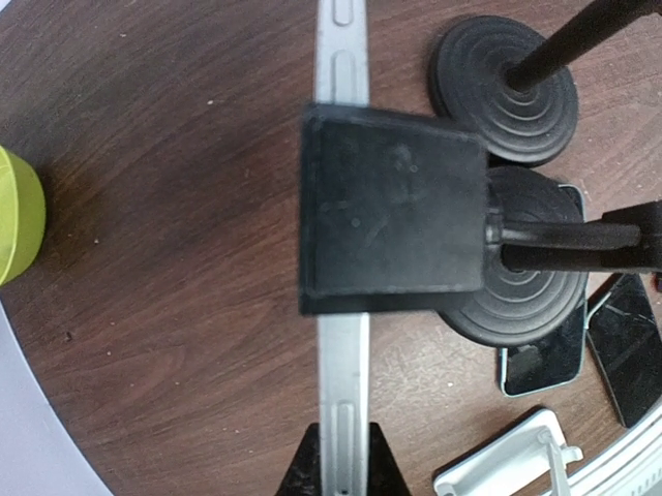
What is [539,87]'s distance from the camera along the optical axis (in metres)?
0.187

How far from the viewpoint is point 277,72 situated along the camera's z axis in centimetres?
20.3

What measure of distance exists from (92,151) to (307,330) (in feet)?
0.682

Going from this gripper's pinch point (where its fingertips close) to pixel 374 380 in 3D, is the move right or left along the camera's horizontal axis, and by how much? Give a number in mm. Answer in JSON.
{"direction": "right", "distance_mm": 22}

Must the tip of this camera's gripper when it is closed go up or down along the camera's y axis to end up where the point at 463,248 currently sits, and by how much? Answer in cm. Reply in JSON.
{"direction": "up", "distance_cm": 5.4}

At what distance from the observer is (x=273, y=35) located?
200 millimetres

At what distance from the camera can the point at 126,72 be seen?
20.2 centimetres

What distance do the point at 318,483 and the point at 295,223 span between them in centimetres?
16.7

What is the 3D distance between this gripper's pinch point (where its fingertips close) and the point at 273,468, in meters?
0.182

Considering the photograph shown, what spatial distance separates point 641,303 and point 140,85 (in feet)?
1.401

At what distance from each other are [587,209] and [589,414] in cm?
17.5

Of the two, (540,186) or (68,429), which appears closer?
(540,186)

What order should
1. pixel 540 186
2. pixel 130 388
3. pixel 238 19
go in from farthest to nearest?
pixel 130 388 → pixel 238 19 → pixel 540 186

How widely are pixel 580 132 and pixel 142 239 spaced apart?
32.6cm

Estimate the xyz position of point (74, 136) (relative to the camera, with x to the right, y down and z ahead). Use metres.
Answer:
(-0.207, -0.095, 0.206)

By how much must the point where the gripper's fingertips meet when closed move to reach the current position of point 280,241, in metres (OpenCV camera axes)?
(-0.038, -0.064, 0.121)

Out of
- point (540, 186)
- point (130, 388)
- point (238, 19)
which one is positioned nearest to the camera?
point (540, 186)

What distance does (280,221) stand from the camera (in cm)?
21.2

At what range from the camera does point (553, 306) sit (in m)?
0.179

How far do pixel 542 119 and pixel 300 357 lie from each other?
0.735ft

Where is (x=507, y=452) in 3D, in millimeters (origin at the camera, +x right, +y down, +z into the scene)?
(129, 149, 220)

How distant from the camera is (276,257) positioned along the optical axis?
21.5cm

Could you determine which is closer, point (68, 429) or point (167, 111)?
point (167, 111)

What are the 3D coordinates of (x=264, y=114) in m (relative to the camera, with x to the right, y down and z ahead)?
(-0.049, -0.092, 0.206)

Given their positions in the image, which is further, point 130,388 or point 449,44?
point 130,388

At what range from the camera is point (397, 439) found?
22.7 centimetres

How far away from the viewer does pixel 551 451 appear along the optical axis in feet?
0.600
